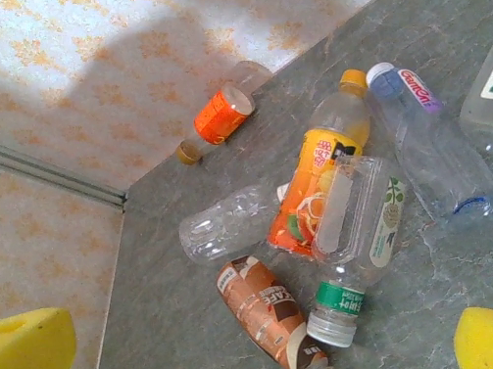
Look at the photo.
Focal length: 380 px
If the blue-capped bottle near <454, 184> were mistakenly moved to exactly where the orange juice bottle near <336, 133> is, would it shift to the left or right?
left
Would pulling the blue-capped bottle near <454, 184> to the right bring it closer to the centre of the photo?
no
Which way, left or right, should you tell someone standing behind the camera and facing the same way to turn so the orange juice bottle near <336, 133> is straight ahead?
right
